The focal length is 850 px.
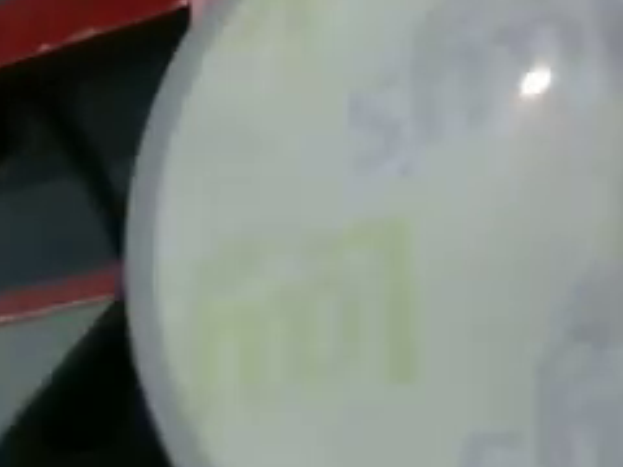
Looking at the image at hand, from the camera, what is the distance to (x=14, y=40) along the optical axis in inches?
22.21

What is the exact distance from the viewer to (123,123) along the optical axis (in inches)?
39.54

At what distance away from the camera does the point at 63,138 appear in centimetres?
103.7

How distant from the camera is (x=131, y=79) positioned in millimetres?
1003

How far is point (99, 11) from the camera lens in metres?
0.539

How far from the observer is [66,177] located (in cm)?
103.1

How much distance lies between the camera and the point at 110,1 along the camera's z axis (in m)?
0.531
